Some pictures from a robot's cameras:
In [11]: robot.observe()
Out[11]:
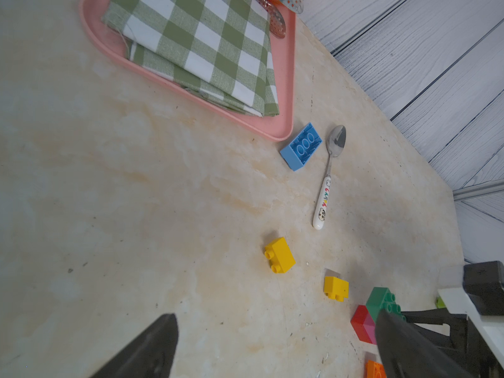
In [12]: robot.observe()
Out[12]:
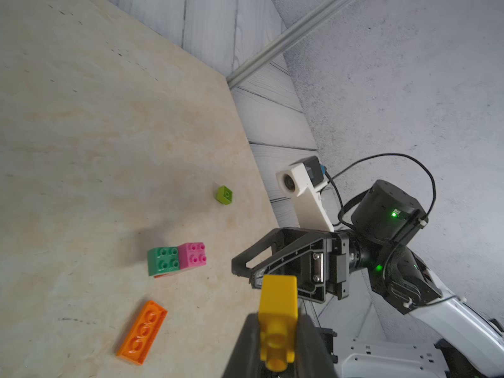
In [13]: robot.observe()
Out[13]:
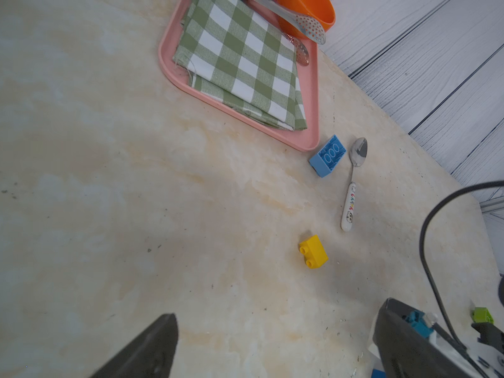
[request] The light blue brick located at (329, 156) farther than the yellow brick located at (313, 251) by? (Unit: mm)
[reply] 62 millimetres farther.
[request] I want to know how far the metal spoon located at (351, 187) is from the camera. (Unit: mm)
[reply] I'd estimate 324 millimetres.
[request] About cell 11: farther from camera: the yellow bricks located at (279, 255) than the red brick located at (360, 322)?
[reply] no
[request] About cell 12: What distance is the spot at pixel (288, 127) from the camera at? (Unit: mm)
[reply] The camera is 730 millimetres from the spot at pixel (288, 127).
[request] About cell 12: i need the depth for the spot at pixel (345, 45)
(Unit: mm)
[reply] Roughly 660 millimetres from the viewpoint.
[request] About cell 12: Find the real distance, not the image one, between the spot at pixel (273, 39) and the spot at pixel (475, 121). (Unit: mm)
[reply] Roughly 616 millimetres.
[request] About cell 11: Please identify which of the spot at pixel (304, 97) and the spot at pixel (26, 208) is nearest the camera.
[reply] Pretty sure it's the spot at pixel (26, 208).
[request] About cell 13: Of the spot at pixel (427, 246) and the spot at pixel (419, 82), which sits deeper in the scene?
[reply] The spot at pixel (419, 82), it's more distant.
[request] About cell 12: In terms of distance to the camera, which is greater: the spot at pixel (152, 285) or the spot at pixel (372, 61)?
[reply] Probably the spot at pixel (372, 61).
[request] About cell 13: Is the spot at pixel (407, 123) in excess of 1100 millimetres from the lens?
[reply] no
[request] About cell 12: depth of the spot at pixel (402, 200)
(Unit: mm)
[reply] That's 216 millimetres.
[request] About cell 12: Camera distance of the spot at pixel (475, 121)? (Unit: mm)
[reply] The depth is 516 millimetres.
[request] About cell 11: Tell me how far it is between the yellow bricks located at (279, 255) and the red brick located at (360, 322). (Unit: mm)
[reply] approx 158 millimetres
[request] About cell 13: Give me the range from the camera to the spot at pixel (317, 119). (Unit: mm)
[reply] 330 millimetres, roughly.
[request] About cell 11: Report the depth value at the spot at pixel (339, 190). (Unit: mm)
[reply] Somewhere near 336 millimetres.
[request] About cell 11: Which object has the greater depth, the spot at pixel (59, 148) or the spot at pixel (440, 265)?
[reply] The spot at pixel (440, 265), I'd say.
